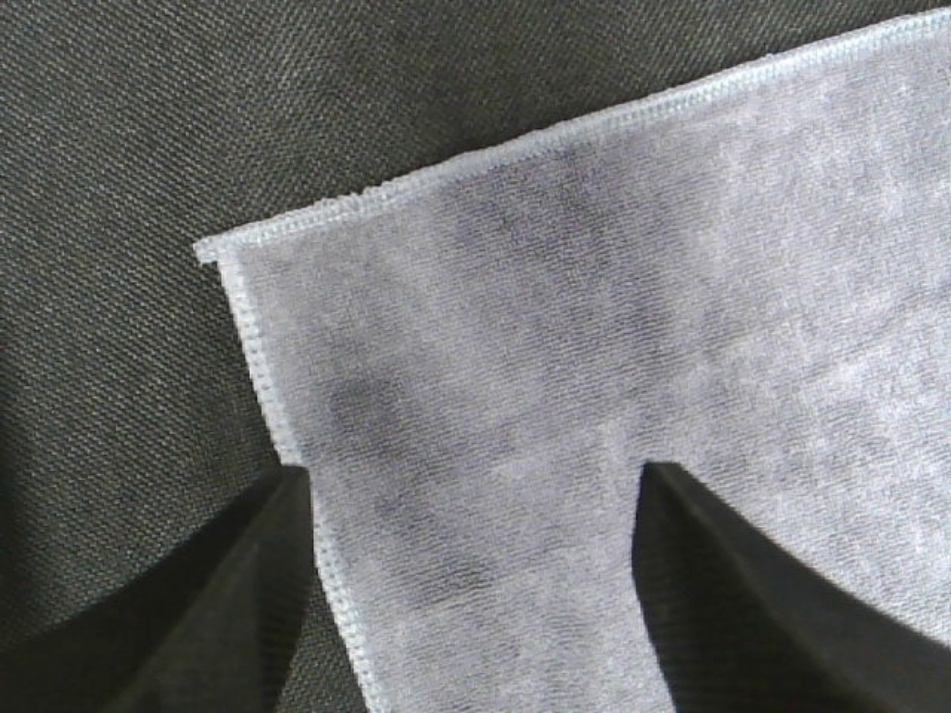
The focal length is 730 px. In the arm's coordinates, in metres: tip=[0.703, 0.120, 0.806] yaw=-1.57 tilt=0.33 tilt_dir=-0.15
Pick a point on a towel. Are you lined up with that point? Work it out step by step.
Towel: pixel (596, 342)
Going straight down, the gripper lands at: (452, 430)
Error right in the picture ≈ 0.039 m
Error up in the picture ≈ 0.024 m
Picture right, in the arm's axes = (cos(yaw), sin(yaw)) = (cos(-1.57), sin(-1.57)) = (0.001, -1.000)
Picture up, in the arm's axes = (-sin(yaw), cos(yaw)) = (1.000, 0.001)
Move = error right * picture right + error up * picture up = 0.039 * (0.001, -1.000) + 0.024 * (1.000, 0.001) = (0.024, -0.039) m
Target = tip + move = (0.703, 0.120) + (0.024, -0.039) = (0.727, 0.081) m
Length of the move = sqrt(0.024^2 + (-0.039)^2) = 0.046 m
Lined up (within 0.02 m)? 0.046 >= 0.02, so no
